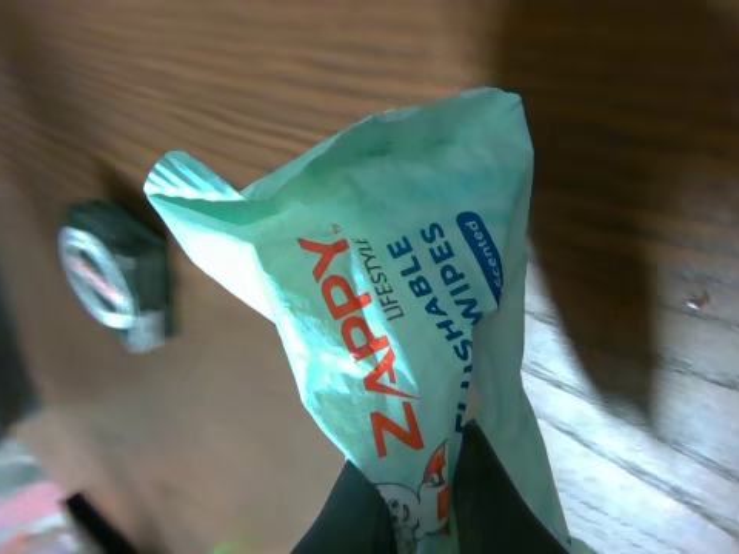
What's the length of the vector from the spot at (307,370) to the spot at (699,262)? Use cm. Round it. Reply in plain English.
The actual distance between the spot at (307,370) and the spot at (699,262) is close to 9 cm.
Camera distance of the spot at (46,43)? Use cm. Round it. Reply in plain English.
From the lens, the spot at (46,43) is about 27 cm away.
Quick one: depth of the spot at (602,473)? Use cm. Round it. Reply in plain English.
The spot at (602,473) lies at roughly 14 cm from the camera.
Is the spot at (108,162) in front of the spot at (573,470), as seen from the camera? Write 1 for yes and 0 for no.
0
